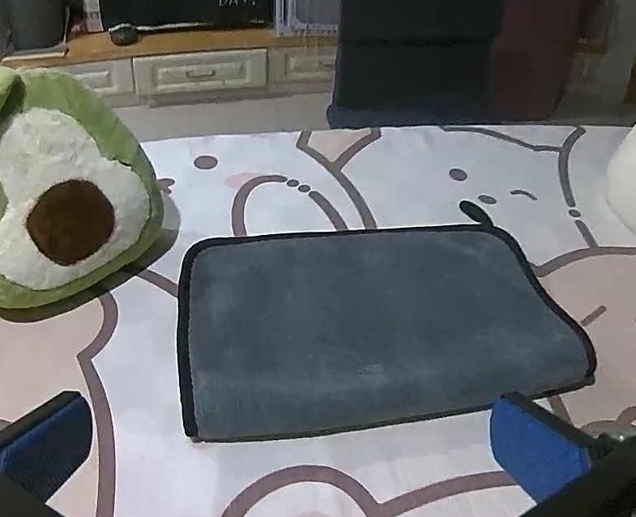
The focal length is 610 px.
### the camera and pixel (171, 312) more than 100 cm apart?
No

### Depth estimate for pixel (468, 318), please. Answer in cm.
45.2 cm

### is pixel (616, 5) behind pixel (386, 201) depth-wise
Yes

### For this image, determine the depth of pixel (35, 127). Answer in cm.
40.3 cm

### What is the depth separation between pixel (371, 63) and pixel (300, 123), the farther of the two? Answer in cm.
81.6 cm

